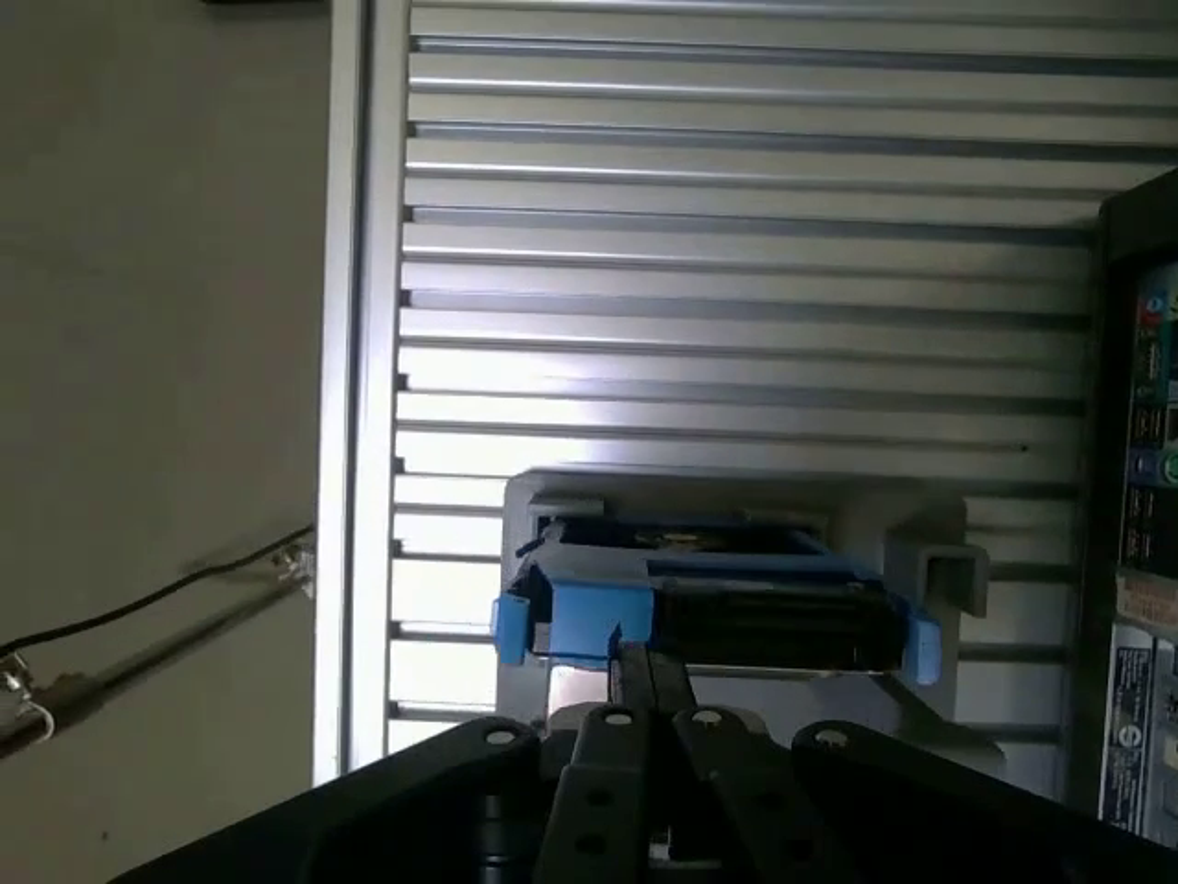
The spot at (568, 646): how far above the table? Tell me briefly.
It's 6.2 inches up.
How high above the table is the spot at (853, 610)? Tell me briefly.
It's 5.9 inches up.
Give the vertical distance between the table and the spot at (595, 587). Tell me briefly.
It's 6.1 inches up.
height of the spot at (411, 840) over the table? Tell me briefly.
Its height is 10.2 inches.
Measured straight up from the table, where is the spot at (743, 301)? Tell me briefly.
Its height is 0.0 inches.
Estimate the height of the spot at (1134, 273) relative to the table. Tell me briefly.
It's 0.9 inches up.
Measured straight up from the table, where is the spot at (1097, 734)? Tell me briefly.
Its height is 0.8 inches.
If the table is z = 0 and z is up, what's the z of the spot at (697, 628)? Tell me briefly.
Its height is 6.0 inches.
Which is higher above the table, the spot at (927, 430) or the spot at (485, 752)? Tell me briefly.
It's the spot at (485, 752).
